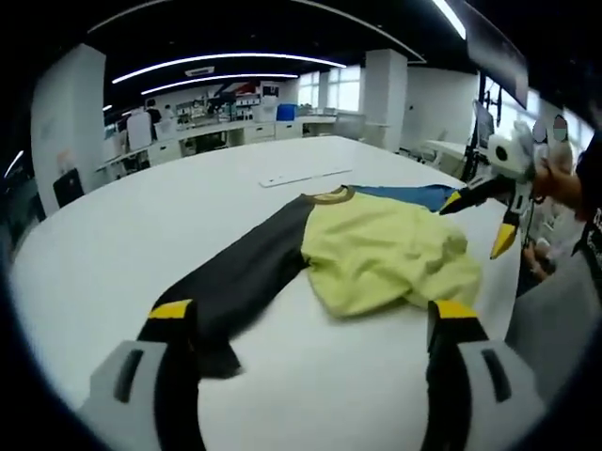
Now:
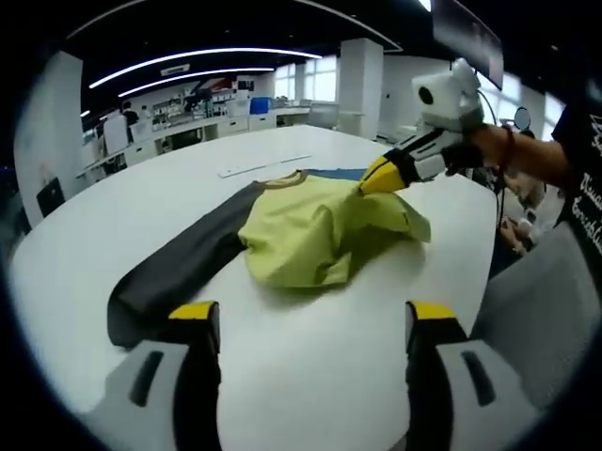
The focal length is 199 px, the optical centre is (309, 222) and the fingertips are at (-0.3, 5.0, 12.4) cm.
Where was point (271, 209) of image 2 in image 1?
[327, 226]
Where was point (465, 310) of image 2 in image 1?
[495, 324]
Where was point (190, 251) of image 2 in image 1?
[246, 266]
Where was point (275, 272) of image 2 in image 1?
[348, 296]
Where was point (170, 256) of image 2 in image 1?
[224, 271]
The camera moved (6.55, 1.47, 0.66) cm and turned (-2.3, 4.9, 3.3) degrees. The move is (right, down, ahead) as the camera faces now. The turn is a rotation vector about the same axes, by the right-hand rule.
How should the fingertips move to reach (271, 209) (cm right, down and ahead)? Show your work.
Match in image 1: (327, 226)
Lens distortion: small
Corrected for the turn = (327, 226) rotated by (2.3, -4.9, -3.3) degrees = (310, 217)
Disparity in x = 310 - 271 = 39 px
Pixels from centre = 310 - 309 = 1 px
Depth = (focal length · move right - pixels from centre · move ahead) / disparity = (199 · 6.55 - 1 · 0.66) / 39 = (1303.45 - 0.66) / 39 = 1302.79 / 39 = 33.4 cm
Right of the camera ≈ -6.5 cm
Down from the camera ≈ -2.1 cm
From the fingertips = (right, down, depth) - fingertips = (-6.5, -2.1, 33.4) - (-0.3, 5.0, 12.4) = (-6.2, -7.1, 21.0) cm
Between the fingers? no
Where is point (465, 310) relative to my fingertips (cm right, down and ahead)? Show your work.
Match in image 1: (495, 324)
Lens distortion: too large to triangulate
Depth by eye ≈ 16.4 cm
Right of the camera ≈ 18.6 cm
Down from the camera ≈ 10.5 cm
From the fingertips = (right, down, depth) - fingertips = (18.6, 10.5, 16.4) - (-0.3, 5.0, 12.4) = (18.9, 5.5, 4.0) cm
Between the fingers? no
